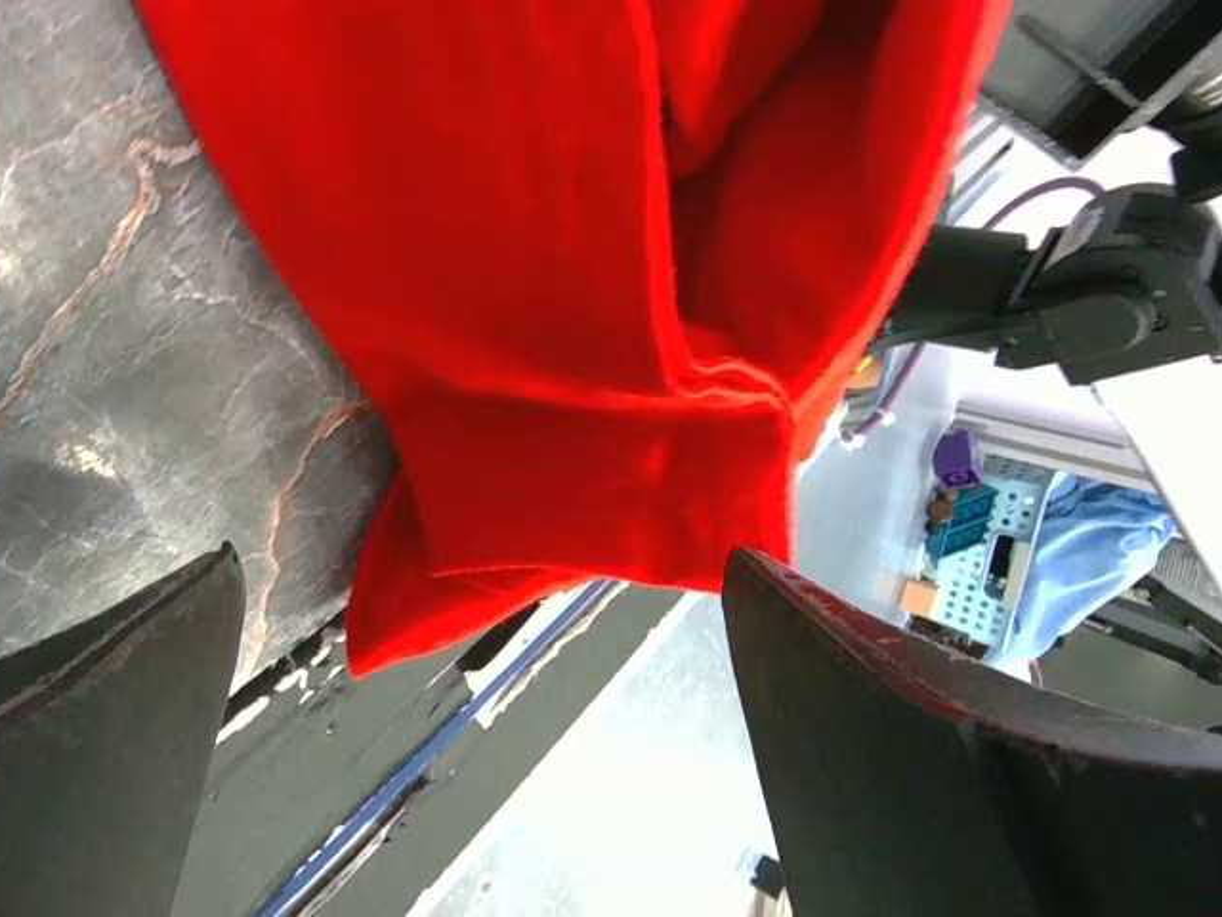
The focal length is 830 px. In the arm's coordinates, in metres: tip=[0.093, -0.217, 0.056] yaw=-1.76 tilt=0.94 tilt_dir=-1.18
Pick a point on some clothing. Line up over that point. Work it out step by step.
Clothing: pixel (587, 287)
Spot straight below the gripper: (302, 484)
Offset right in the picture ~ 0.014 m
Offset up in the picture ~ 0.050 m
Picture right, in the arm's axes = (cos(yaw), sin(yaw)) = (cos(-1.76), sin(-1.76)) = (-0.188, -0.982)
Picture up, in the arm's axes = (-sin(yaw), cos(yaw)) = (0.982, -0.188)
Move = offset right * picture right + offset up * picture up = 0.014 * (-0.188, -0.982) + 0.050 * (0.982, -0.188) = (0.046, -0.023) m
Target = tip + move = (0.093, -0.217) + (0.046, -0.023) = (0.139, -0.240) m
Distance to move = sqrt(0.046**2 + (-0.023)**2) = 0.051 m
Already lined up (within 0.02 m)? 0.051 >= 0.02, so no
